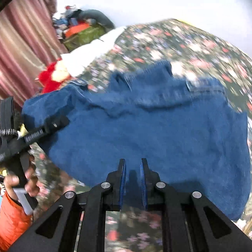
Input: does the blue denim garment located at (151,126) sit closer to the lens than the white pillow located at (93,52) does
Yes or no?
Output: yes
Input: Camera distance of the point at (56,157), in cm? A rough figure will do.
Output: 17 centimeters
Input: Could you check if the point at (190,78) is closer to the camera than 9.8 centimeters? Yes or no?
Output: no
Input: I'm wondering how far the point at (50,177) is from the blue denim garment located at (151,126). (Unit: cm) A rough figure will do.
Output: 31 centimeters
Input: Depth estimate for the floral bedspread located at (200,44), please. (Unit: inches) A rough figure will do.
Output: 14 inches
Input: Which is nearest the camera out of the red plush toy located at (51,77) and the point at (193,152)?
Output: the point at (193,152)
